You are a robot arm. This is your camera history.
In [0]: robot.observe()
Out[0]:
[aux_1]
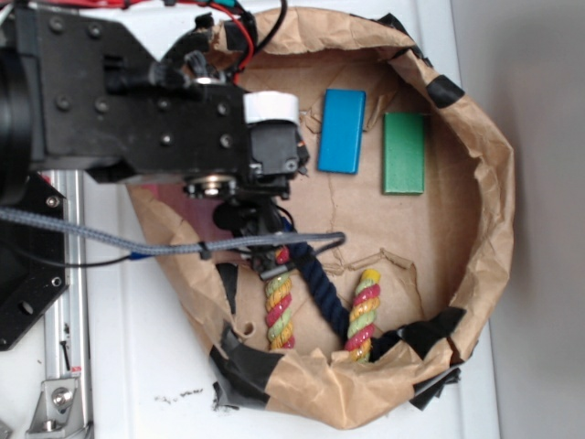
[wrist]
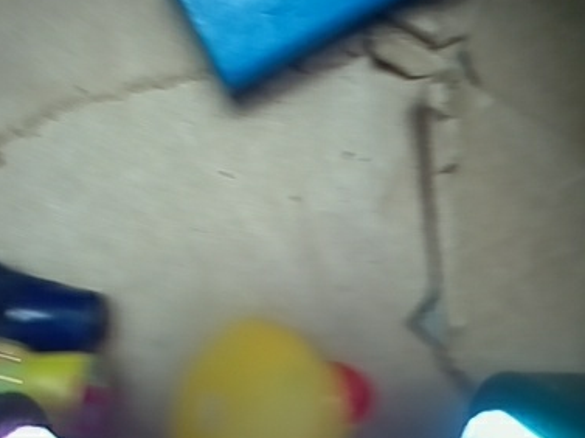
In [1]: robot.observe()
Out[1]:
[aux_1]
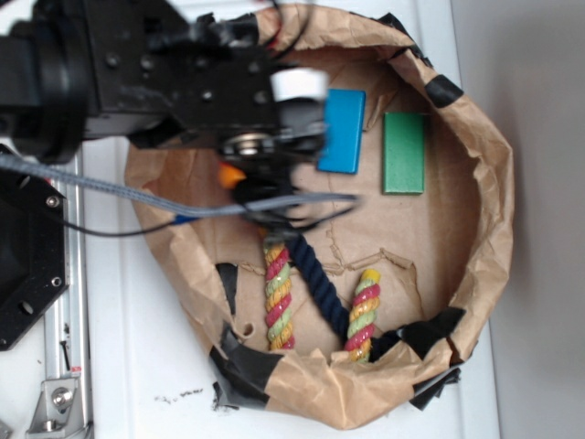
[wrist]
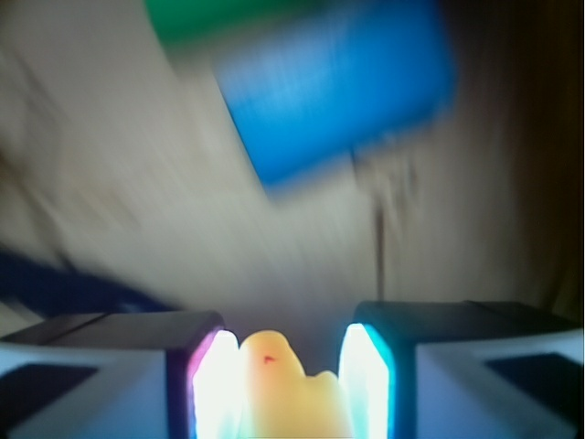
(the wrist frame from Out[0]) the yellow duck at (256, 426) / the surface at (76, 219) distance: 0.05 metres
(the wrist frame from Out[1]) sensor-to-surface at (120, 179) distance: 0.09 metres
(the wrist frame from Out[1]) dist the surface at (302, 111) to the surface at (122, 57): 0.06 metres
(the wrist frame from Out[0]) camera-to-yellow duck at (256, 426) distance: 0.08 metres
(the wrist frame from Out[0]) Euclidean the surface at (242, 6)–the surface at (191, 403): 0.07 metres
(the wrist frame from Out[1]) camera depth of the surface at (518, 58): 0.09 metres
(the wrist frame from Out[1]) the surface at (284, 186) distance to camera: 0.09 metres
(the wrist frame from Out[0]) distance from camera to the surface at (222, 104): 0.10 metres
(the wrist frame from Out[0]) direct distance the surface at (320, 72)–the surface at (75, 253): 0.06 metres
